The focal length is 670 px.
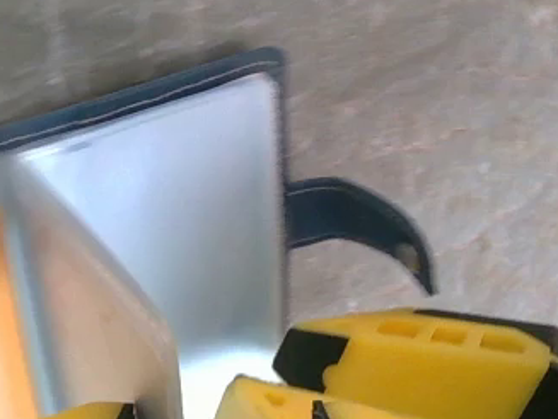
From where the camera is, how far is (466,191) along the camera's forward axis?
0.929 feet

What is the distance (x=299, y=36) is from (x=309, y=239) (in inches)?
2.38

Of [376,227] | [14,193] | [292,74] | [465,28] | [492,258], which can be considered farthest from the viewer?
[492,258]

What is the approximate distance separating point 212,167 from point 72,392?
2.41 inches

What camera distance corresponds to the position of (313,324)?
174 mm

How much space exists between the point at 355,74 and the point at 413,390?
0.090 m

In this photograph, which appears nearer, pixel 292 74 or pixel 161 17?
pixel 161 17

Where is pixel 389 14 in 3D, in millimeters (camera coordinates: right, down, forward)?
(33, -59, 203)

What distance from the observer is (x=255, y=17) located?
159 millimetres

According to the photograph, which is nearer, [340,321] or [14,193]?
[14,193]

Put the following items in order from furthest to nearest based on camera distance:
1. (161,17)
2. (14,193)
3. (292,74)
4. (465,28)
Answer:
(465,28)
(292,74)
(161,17)
(14,193)

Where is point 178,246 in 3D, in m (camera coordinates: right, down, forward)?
(-0.024, 0.009, 0.158)

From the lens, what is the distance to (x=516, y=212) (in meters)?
0.335

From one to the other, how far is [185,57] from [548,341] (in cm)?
10.8

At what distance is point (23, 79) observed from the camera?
11.7cm

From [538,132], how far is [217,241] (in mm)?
214

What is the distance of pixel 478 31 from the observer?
25.1cm

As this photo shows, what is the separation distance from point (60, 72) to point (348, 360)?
0.097 meters

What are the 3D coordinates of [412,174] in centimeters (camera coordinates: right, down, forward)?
(4.6, -1.3, 24.2)

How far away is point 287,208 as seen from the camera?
188mm

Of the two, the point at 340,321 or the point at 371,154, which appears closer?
the point at 340,321

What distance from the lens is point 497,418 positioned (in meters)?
0.159

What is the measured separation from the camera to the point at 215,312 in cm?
17.7
